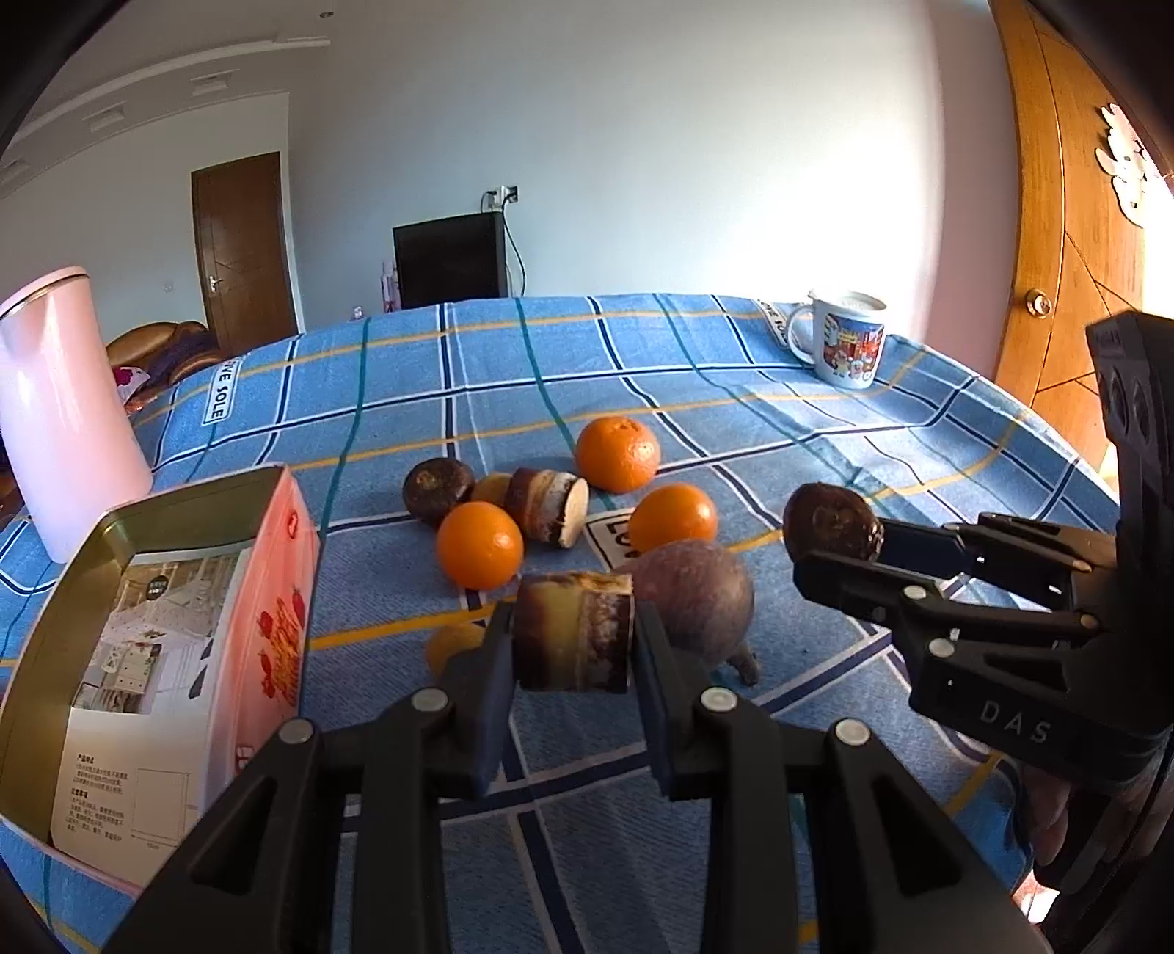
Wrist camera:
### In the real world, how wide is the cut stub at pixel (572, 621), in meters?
The real width of the cut stub at pixel (572, 621) is roughly 0.029 meters.

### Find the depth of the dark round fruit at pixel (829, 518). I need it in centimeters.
From the lens, the dark round fruit at pixel (829, 518) is about 14.5 centimeters away.

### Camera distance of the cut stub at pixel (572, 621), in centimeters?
In camera coordinates, the cut stub at pixel (572, 621) has a depth of 10.4 centimeters.

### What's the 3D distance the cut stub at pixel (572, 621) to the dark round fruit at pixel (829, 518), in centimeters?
The actual distance between the cut stub at pixel (572, 621) and the dark round fruit at pixel (829, 518) is close to 10.5 centimeters.

